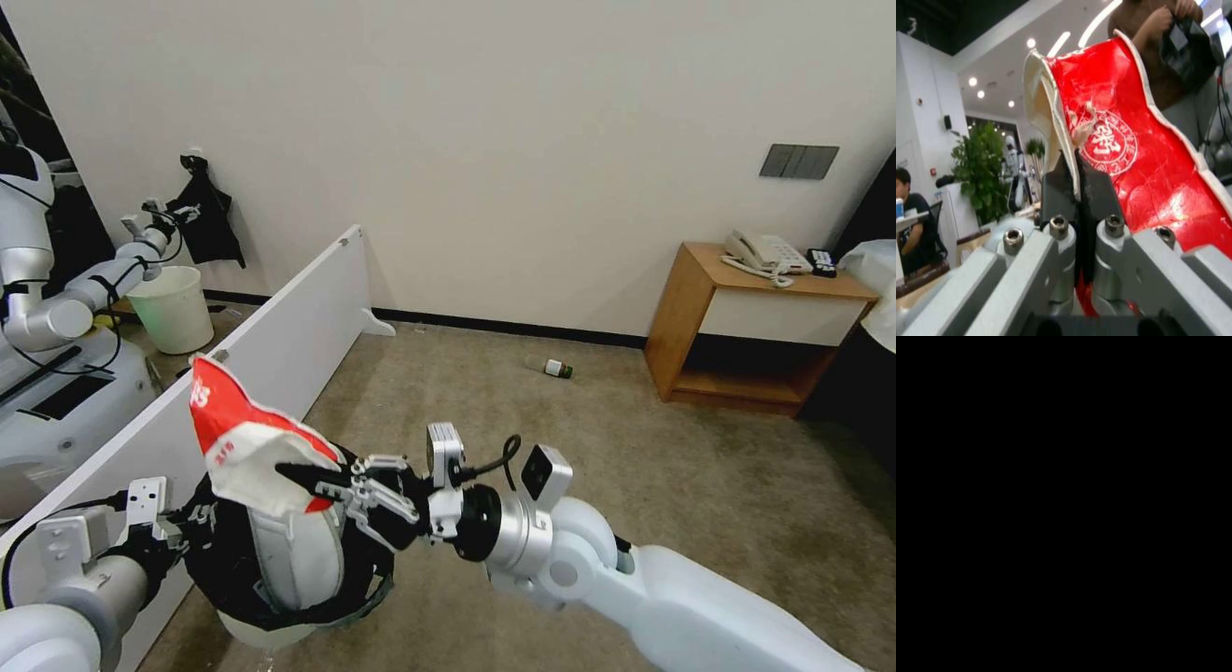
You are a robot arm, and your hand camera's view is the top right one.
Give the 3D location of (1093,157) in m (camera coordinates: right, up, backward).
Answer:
(0.018, 0.005, -0.147)

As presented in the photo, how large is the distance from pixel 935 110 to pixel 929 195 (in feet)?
3.372

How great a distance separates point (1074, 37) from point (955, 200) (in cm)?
341.0

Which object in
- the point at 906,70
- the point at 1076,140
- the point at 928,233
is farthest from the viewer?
the point at 906,70

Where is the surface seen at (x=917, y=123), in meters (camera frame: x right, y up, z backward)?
(-2.026, 0.462, -3.006)

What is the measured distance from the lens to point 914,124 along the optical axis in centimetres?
299.9

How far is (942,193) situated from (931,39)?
2.089 m

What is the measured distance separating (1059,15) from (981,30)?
4.491 ft

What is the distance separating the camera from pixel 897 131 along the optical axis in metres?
3.095

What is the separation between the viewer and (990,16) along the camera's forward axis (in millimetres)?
3839

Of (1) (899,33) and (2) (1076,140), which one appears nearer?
(2) (1076,140)

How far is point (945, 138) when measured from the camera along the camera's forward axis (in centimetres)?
336.4

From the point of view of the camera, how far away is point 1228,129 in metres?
1.018

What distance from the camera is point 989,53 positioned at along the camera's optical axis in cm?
400.5

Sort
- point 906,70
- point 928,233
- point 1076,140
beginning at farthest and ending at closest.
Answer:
point 906,70 > point 928,233 > point 1076,140

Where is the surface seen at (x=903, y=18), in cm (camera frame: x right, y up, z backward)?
(-239.1, 167.1, -322.2)

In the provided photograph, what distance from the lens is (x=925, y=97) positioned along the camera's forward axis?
3.239 m

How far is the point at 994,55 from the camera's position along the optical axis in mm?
4106

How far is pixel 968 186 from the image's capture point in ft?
10.211

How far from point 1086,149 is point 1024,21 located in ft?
13.629

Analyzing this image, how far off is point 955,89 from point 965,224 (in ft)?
6.289
